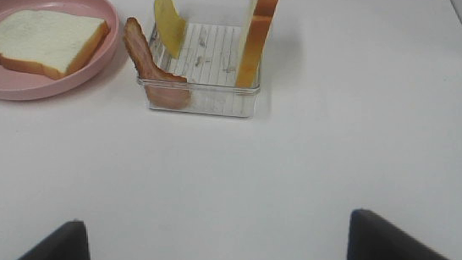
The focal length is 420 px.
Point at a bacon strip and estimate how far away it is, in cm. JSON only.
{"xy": [170, 96], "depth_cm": 46.0}
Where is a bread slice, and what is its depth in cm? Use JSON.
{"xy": [49, 43], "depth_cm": 51.2}
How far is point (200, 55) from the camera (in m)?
0.55
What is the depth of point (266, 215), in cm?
39.7
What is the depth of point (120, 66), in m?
0.53
